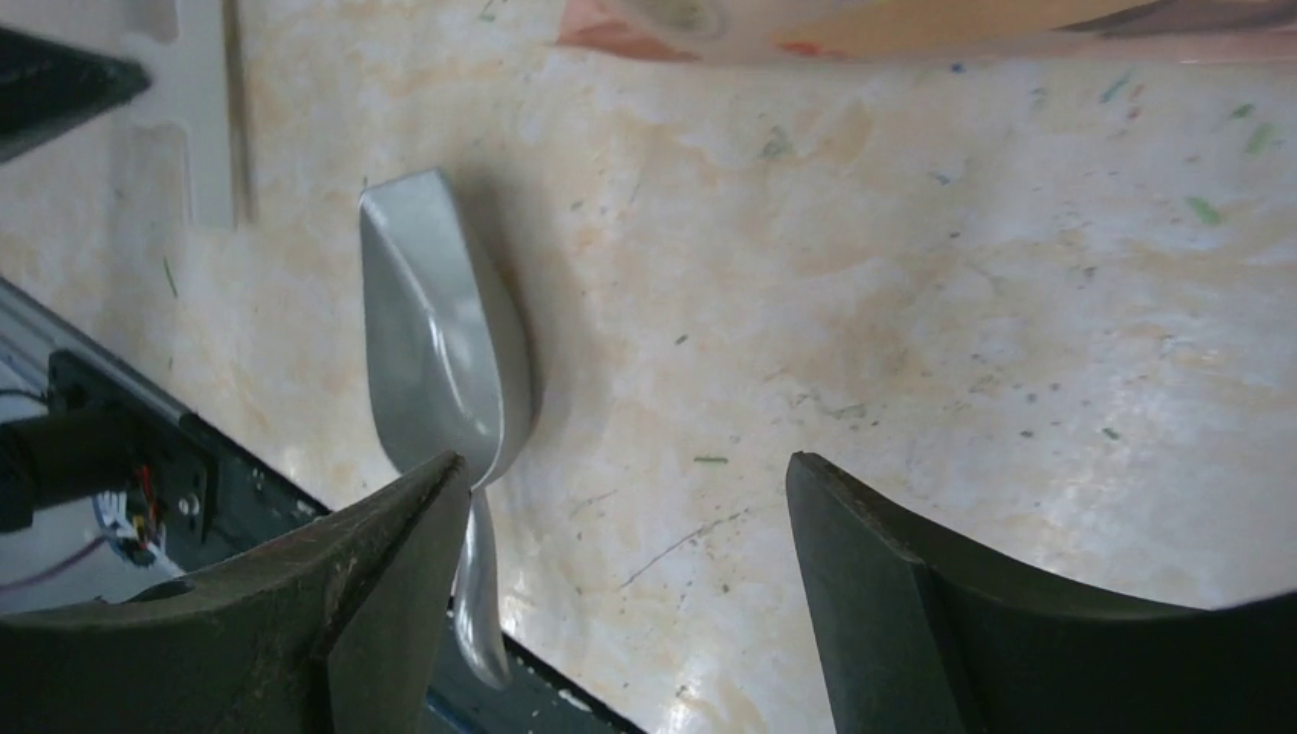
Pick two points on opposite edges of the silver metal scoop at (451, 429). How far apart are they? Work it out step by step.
Physical span ≈ 7.2 cm
Endpoints: (379, 436), (530, 423)
Apparent span = √((530 − 379)² + (436 − 423)²) = 152 px
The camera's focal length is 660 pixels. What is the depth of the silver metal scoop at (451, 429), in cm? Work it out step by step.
Depth = focal length × physical span / apparent span = 660 × 7.2 / 152 = 31.3 cm
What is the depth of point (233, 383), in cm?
41.6
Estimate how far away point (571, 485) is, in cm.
30.8
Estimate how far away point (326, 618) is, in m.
0.082
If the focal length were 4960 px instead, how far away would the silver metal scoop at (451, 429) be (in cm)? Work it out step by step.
Depth = focal length × physical span / apparent span = 4960 × 7.2 / 152 = 234.9 cm
